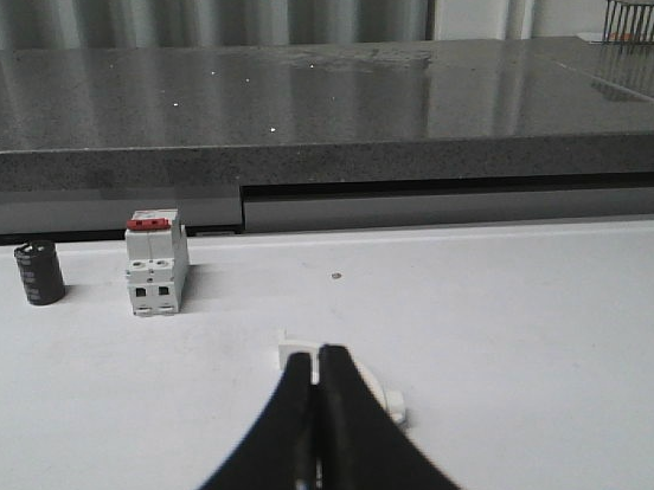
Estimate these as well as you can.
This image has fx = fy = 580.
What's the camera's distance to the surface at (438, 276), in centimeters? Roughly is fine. Around 52 cm.
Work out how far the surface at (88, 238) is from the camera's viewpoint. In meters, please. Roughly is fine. 0.58 m or so.
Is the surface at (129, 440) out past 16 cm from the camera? yes
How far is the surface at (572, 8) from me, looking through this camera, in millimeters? Looks like 1090 mm.
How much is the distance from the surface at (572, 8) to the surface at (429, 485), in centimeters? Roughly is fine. Roughly 120 cm.
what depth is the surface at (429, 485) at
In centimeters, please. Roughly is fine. About 7 cm from the camera.
